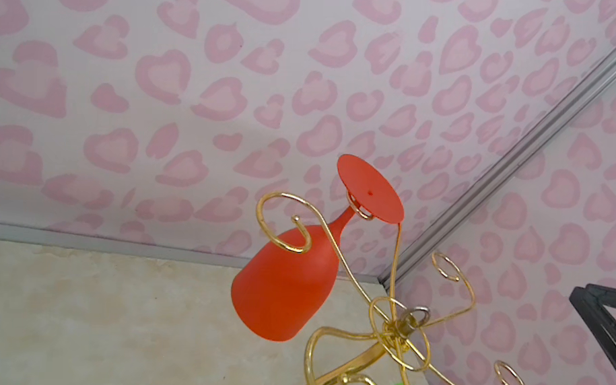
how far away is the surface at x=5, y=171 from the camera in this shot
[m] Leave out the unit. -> 0.543
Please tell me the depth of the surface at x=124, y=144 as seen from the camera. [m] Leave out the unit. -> 0.568
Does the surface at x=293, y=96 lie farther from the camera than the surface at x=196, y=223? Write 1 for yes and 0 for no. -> 0
